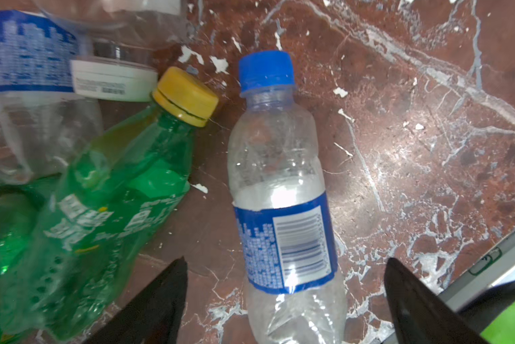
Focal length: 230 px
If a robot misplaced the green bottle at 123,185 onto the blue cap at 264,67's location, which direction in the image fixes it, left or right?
Left.
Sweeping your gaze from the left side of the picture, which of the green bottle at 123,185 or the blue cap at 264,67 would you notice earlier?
The green bottle.
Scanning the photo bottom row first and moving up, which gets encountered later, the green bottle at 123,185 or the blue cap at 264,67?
The blue cap.
